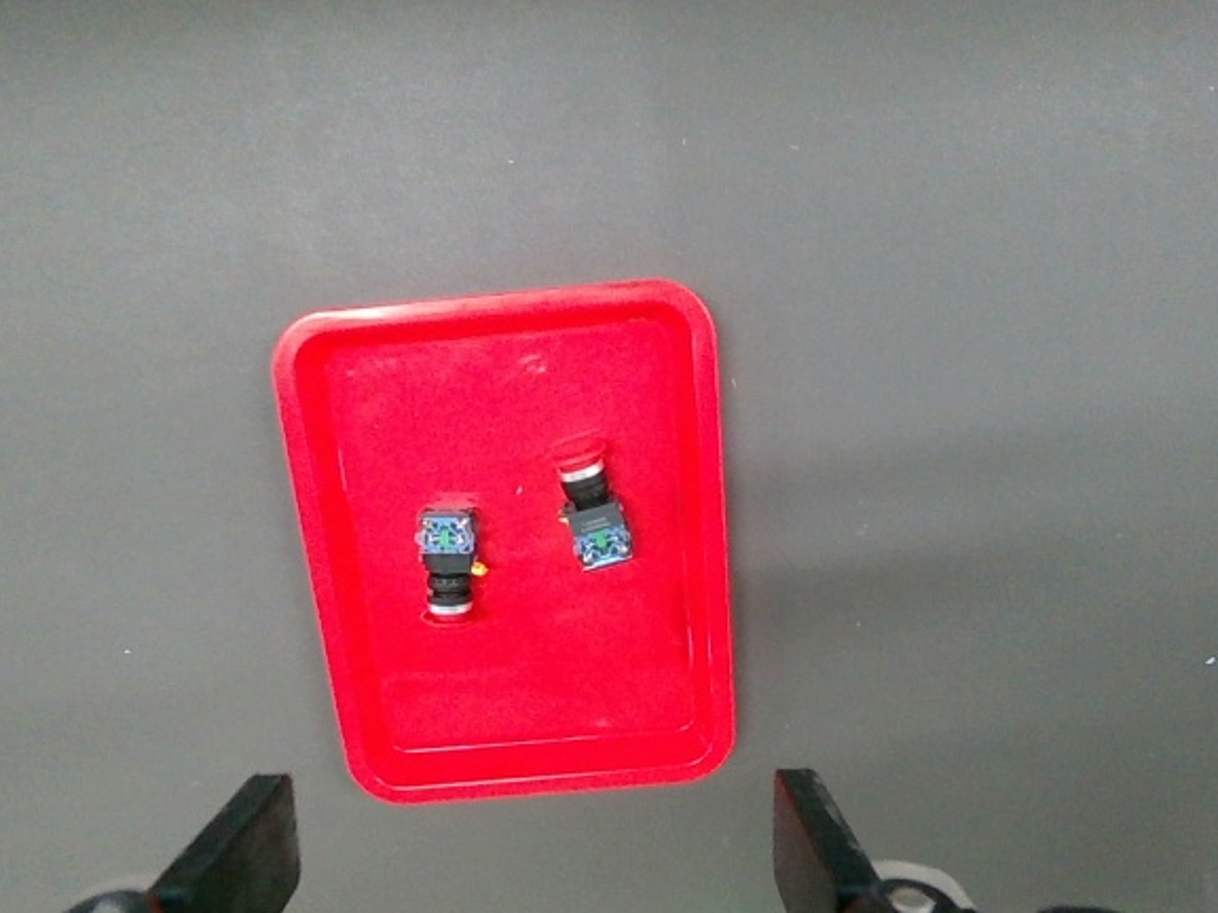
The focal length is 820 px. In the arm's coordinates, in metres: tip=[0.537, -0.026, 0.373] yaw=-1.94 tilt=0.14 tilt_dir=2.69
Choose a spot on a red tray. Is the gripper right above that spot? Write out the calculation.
Red tray: pixel (580, 677)
Going straight down, the gripper lands at: (579, 488)
Error right in the image ~ -0.004 m
Error up in the image ~ -0.140 m
Image right, in the arm's axes = (cos(yaw), sin(yaw)) = (cos(-1.94), sin(-1.94)) = (-0.361, -0.933)
Image up, in the arm's axes = (-sin(yaw), cos(yaw)) = (0.933, -0.361)
Move = error right * image right + error up * image up = -0.004 * (-0.361, -0.933) + (-0.140) * (0.933, -0.361) = (-0.129, 0.054) m
Target = tip + move = (0.537, -0.026) + (-0.129, 0.054) = (0.408, 0.028) m
Length of the move = sqrt((-0.129)**2 + 0.054**2) = 0.140 m
Lined up (within 0.02 m)? 0.140 >= 0.02, so no
